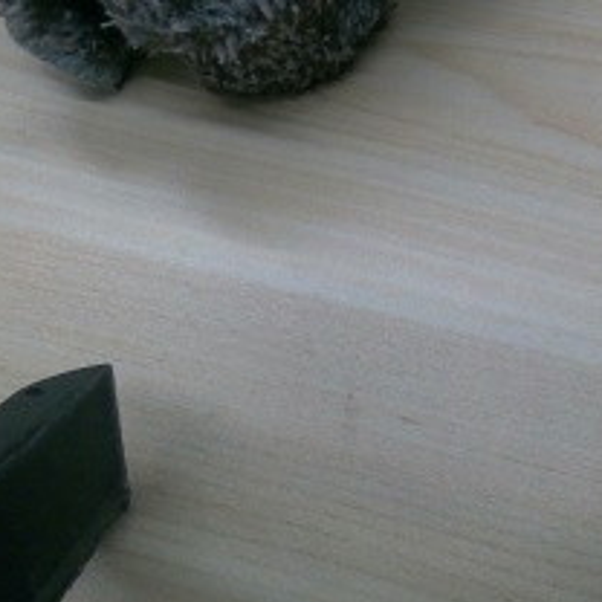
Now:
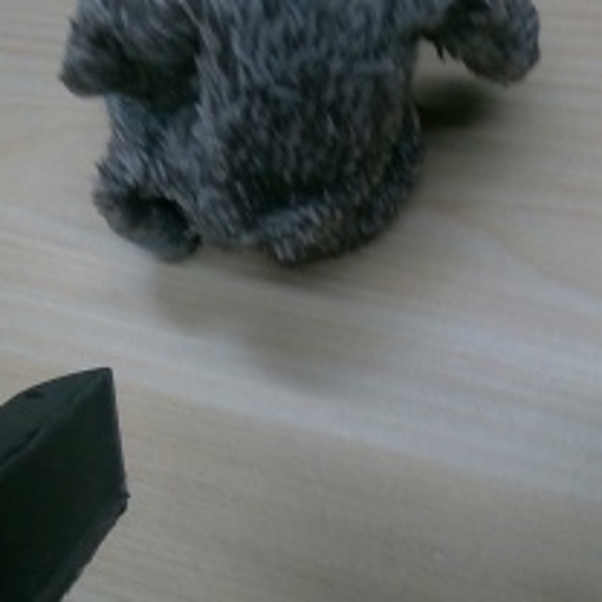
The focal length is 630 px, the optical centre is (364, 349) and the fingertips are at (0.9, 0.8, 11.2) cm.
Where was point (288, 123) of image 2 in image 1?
out of view
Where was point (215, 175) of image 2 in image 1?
out of view
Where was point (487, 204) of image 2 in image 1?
[472, 48]
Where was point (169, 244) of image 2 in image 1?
[88, 67]
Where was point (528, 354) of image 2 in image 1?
[519, 204]
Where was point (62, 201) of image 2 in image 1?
out of view
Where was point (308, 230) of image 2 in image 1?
[257, 25]
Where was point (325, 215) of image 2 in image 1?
[279, 7]
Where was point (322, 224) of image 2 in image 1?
[275, 21]
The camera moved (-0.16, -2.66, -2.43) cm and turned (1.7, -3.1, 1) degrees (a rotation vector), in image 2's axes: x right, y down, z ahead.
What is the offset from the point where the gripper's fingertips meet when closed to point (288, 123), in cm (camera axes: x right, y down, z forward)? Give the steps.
Match in image 1: out of view, so can't triangulate
Depth ≈ 11.7 cm
Right of the camera = (x - centre x) * depth / focal length = (288 - 364) * 11.7 / 630 = -1.4 cm
Down from the camera = (y - centre y) * depth / focal length = (123 - 349) * 11.7 / 630 = -4.2 cm
From the fingertips = (right, down, depth) - fingertips = (-1.4, -4.2, 11.7) - (0.9, 0.8, 11.2) = (-2.3, -5.0, 0.5) cm
Between the fingers? no
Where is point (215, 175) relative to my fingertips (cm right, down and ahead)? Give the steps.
Match in image 1: out of view, so can't triangulate
Depth ≈ 12.3 cm
Right of the camera = (x - centre x) * depth / focal length = (215 - 364) * 12.3 / 630 = -2.9 cm
Down from the camera = (y - centre y) * depth / focal length = (175 - 349) * 12.3 / 630 = -3.4 cm
From the fingertips = (right, down, depth) - fingertips = (-2.9, -3.4, 12.3) - (0.9, 0.8, 11.2) = (-3.8, -4.2, 1.1) cm
Between the fingers? no
